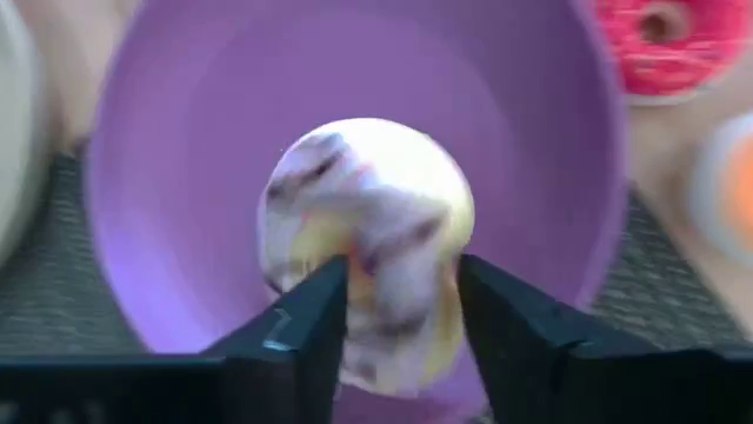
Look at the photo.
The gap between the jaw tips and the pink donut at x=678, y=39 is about 0.117 m.
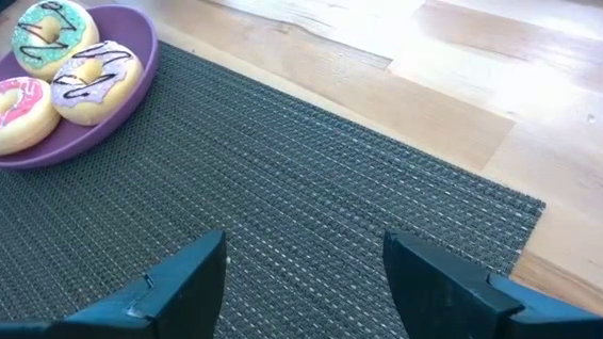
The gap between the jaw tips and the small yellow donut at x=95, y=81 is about 0.271 m.
